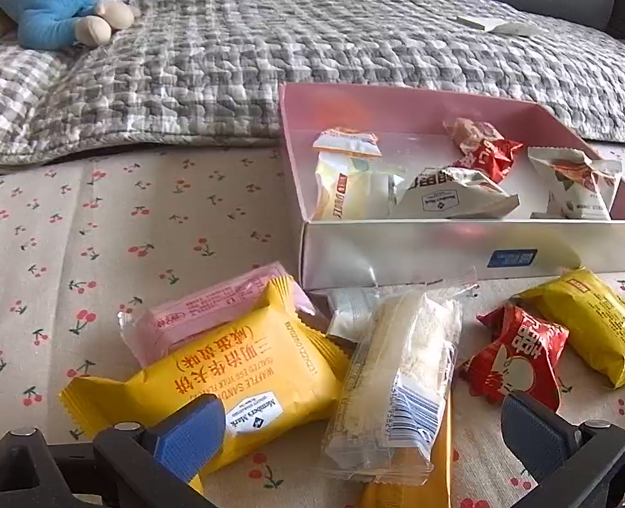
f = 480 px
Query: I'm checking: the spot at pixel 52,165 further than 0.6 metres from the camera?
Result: No.
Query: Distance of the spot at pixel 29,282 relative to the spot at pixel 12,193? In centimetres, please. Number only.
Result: 12.7
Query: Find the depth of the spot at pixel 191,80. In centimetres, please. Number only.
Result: 41.1
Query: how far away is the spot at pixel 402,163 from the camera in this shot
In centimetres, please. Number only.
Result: 37.8
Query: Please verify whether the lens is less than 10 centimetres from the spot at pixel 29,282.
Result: No.
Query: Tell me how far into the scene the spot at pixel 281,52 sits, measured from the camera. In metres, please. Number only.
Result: 0.438
